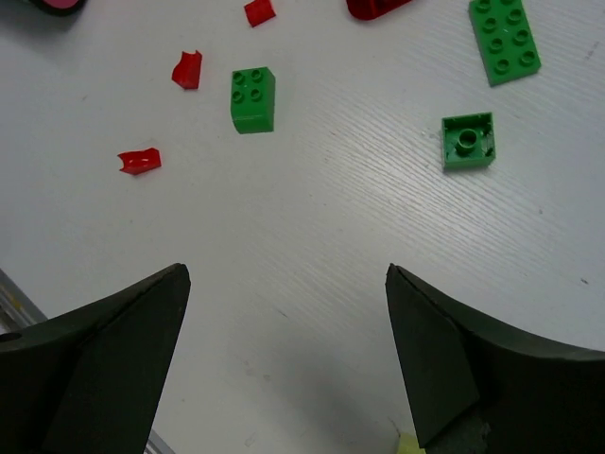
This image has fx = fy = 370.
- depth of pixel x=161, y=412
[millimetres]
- About 322 mm.
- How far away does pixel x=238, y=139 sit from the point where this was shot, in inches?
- About 12.6 in.
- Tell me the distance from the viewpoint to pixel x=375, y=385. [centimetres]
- About 27.2 cm.
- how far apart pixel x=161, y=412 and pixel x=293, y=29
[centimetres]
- About 35.1 cm.
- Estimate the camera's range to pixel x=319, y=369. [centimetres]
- About 28.5 cm.
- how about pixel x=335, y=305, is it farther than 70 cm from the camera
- No.
